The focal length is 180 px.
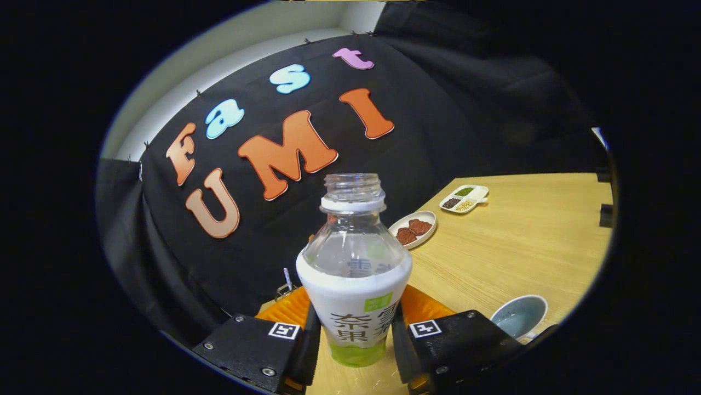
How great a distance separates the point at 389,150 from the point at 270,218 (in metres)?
0.583

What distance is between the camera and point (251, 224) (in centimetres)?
63.4

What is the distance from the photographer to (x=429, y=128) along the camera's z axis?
764mm

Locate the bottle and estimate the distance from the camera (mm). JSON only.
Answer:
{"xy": [354, 274], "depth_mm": 74}

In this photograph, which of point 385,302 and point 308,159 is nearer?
point 385,302

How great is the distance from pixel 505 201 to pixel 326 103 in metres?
0.801

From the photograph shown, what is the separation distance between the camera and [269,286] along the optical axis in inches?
26.10

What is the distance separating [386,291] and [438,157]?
86.3cm

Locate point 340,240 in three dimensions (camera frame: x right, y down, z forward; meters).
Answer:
(-0.007, 0.020, 0.084)

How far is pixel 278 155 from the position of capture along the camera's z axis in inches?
25.02

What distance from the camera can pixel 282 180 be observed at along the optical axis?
645 millimetres

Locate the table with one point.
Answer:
(520, 241)

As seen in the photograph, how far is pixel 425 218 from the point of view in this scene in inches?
22.59

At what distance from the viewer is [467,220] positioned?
438 millimetres

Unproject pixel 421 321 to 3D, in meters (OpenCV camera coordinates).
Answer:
(0.038, 0.077, 0.077)

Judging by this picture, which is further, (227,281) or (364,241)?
(227,281)

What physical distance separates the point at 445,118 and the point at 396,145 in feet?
1.278

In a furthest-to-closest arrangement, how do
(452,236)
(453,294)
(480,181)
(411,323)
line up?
(480,181)
(452,236)
(453,294)
(411,323)

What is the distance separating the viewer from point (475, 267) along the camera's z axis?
0.280 m
